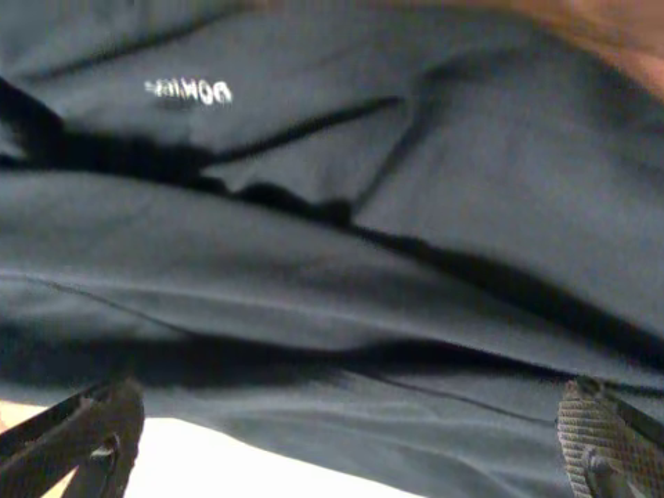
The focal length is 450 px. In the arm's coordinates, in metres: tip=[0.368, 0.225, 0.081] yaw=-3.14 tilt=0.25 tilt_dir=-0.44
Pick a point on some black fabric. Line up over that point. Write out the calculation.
Black fabric: pixel (436, 228)
Spot straight below the gripper: (404, 264)
Gap right in the picture ≈ 0.011 m
Gap up in the picture ≈ 0.014 m
Picture right, in the arm's axes = (cos(yaw), sin(yaw)) = (cos(-3.14), sin(-3.14)) = (-1.000, -0.002)
Picture up, in the arm's axes = (-sin(yaw), cos(yaw)) = (0.002, -1.000)
Move = gap right · picture right + gap up · picture up = 0.011 · (-1.000, -0.002) + 0.014 · (0.002, -1.000) = (-0.011, -0.014) m
Target = tip + move = (0.368, 0.225) + (-0.011, -0.014) = (0.357, 0.211) m
Length of the move = √((-0.011)² + (-0.014)²) = 0.018 m
Lined up before moving (within 0.02 m)? 0.018 < 0.02, so yes
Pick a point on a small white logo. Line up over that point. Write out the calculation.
Small white logo: pixel (184, 89)
Spot straight below the gripper: (404, 264)
Gap right in the picture ≈ -0.095 m
Gap up in the picture ≈ 0.066 m
Picture right, in the arm's axes = (cos(yaw), sin(yaw)) = (cos(-3.14), sin(-3.14)) = (-1.000, -0.002)
Picture up, in the arm's axes = (-sin(yaw), cos(yaw)) = (0.002, -1.000)
Move = gap right · picture right + gap up · picture up = -0.095 · (-1.000, -0.002) + 0.066 · (0.002, -1.000) = (0.095, -0.066) m
Target = tip + move = (0.368, 0.225) + (0.095, -0.066) = (0.463, 0.159) m
Length of the move = √(0.095² + (-0.066)²) = 0.116 m
Lined up before moving (within 0.02 m)? 0.116 ≥ 0.02, so no
